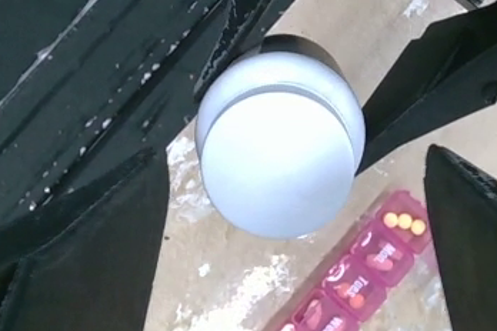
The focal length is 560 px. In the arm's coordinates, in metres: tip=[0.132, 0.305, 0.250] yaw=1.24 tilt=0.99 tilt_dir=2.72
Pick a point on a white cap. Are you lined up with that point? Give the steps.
White cap: at (282, 129)
Where the gripper would land if it went straight down: (295, 158)
Offset right in the image ≈ -0.004 m
Offset up in the image ≈ 0.007 m
Image right, in the arm's axes = (cos(yaw), sin(yaw)) = (cos(1.24), sin(1.24)) = (0.325, 0.946)
Image up, in the arm's axes = (-sin(yaw), cos(yaw)) = (-0.946, 0.325)
Move = offset right * image right + offset up * image up = -0.004 * (0.325, 0.946) + 0.007 * (-0.946, 0.325) = (-0.008, -0.002) m
New position = tip + move = (0.132, 0.305) + (-0.008, -0.002) = (0.124, 0.303) m
Length of the move = sqrt((-0.008)^2 + (-0.002)^2) = 0.008 m
Lined up (within 0.02 m)? 0.008 < 0.02, so yes
